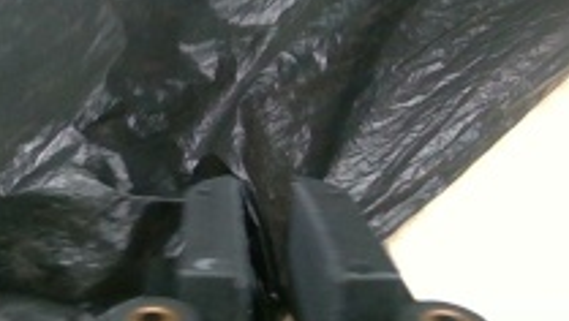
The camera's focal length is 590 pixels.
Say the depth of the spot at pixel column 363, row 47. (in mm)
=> Somewhere near 168 millimetres.
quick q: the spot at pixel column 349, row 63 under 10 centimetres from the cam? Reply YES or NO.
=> NO
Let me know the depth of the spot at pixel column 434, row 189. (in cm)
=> It's about 14.9 centimetres away.
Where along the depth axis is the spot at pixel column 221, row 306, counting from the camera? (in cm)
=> Somewhere near 7.6 centimetres.
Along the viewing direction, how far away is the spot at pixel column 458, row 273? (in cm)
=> Approximately 13.4 centimetres.
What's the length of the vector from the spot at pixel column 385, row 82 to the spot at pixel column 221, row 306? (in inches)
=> Looks like 4.0 inches.
